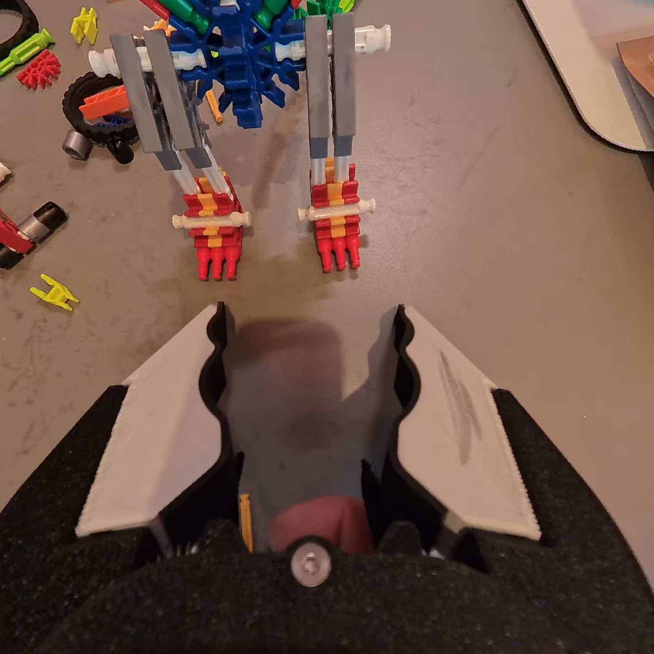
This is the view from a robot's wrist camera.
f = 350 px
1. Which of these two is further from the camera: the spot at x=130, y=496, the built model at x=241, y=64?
the built model at x=241, y=64
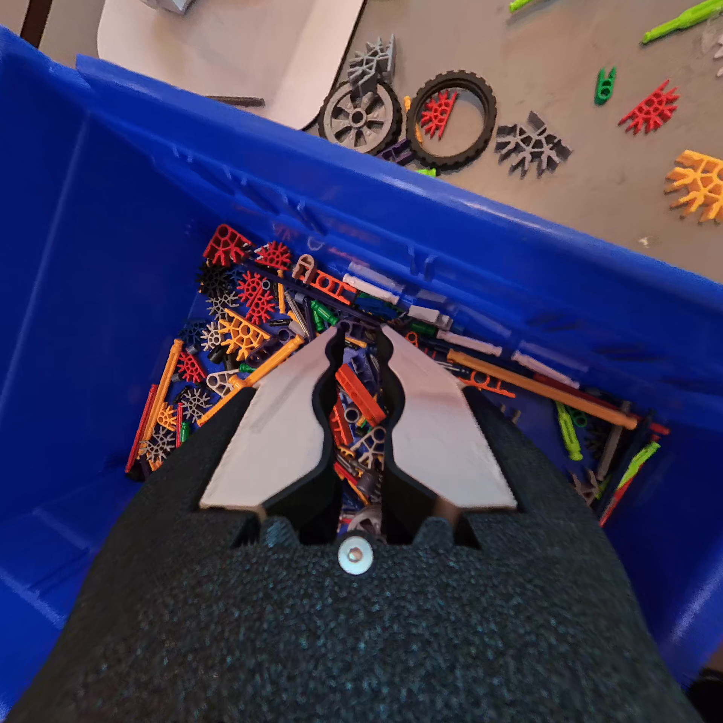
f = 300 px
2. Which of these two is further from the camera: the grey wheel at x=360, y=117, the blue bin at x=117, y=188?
the grey wheel
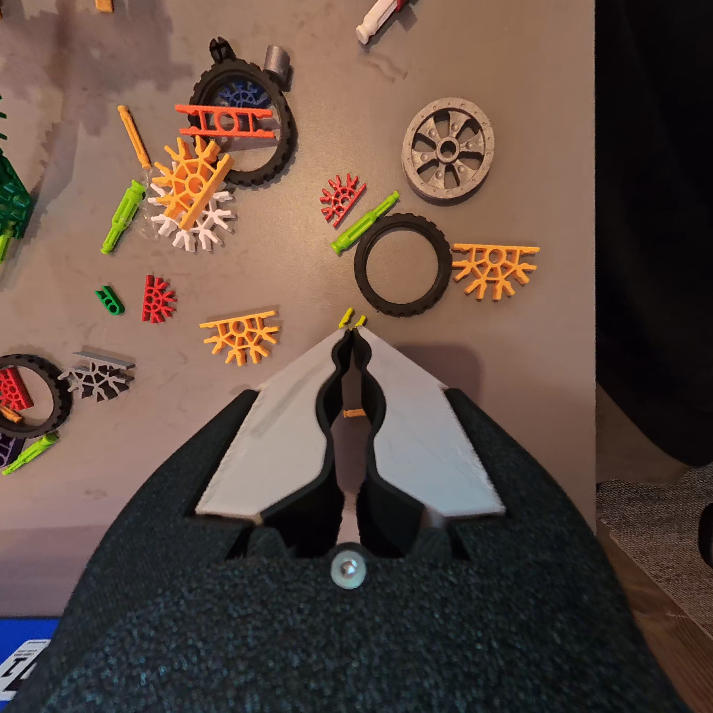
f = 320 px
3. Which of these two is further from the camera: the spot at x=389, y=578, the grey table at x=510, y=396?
the grey table at x=510, y=396
